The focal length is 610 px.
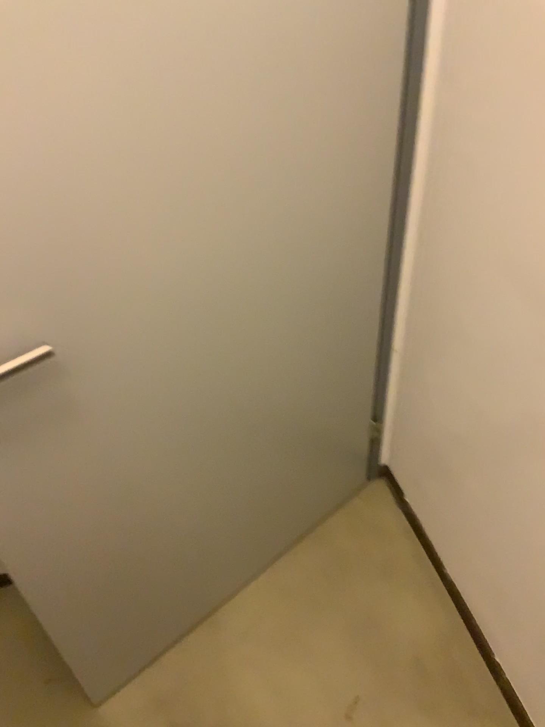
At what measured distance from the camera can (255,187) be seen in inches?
38.0

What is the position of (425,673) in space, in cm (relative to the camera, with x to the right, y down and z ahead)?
(36, 74, 141)

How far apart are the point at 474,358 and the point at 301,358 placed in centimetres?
35

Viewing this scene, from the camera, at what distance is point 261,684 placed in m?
1.40

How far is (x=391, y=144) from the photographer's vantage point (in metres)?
1.15

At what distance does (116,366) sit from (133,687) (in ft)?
2.91

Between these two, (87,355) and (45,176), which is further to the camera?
(87,355)

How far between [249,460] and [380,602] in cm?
56

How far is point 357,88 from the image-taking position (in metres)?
1.01

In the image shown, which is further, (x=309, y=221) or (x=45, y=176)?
(x=309, y=221)

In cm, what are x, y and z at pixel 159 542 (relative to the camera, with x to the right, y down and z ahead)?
(-23, 39, 125)

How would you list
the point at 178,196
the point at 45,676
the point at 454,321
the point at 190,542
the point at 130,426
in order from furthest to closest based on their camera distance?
the point at 45,676 > the point at 190,542 > the point at 454,321 > the point at 130,426 > the point at 178,196

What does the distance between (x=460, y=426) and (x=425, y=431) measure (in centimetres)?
19

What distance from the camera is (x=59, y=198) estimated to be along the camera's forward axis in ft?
2.46

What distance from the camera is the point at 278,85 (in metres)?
0.90

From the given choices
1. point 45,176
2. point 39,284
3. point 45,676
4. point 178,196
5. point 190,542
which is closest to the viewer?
point 45,176

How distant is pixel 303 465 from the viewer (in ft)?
4.99

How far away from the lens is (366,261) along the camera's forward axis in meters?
1.27

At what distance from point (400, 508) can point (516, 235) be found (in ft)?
3.29

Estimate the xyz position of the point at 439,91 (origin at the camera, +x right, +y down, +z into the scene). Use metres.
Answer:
(0.29, -0.46, 1.05)

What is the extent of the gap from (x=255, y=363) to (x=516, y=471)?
523 millimetres

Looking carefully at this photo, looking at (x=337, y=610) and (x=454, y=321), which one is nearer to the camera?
(x=454, y=321)

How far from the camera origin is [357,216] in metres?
1.18
